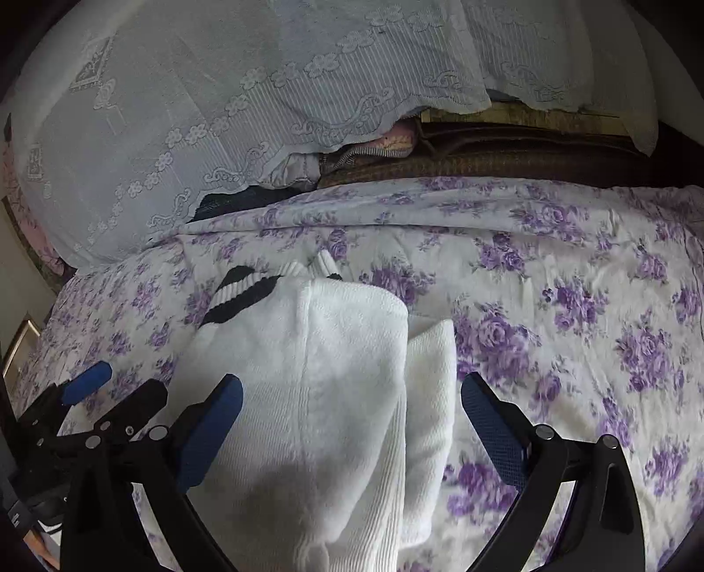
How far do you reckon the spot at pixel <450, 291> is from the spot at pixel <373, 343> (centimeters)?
7.5 centimeters
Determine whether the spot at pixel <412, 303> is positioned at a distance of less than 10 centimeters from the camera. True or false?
False
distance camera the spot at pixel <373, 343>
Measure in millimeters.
167 millimeters
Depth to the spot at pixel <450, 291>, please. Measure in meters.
0.195 meters
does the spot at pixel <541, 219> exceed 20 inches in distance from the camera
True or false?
False
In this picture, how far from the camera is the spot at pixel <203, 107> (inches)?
13.7 inches
